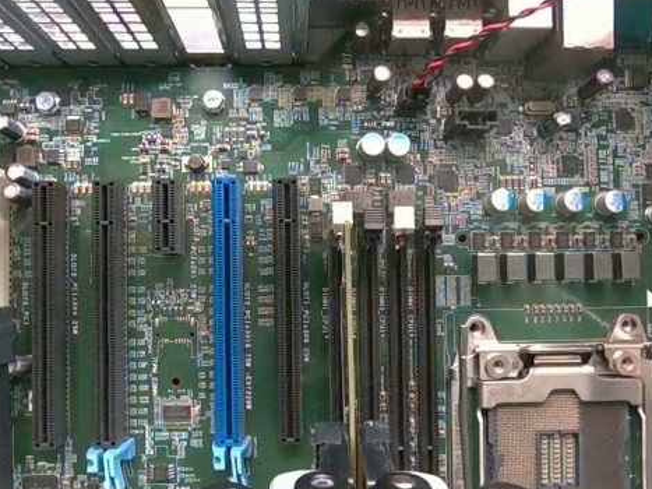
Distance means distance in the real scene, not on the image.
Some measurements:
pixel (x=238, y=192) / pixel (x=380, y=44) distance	74 millimetres
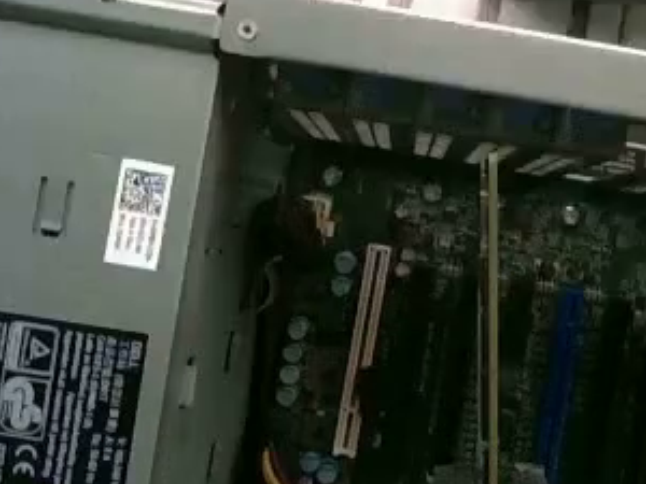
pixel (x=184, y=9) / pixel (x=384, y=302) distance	171 millimetres
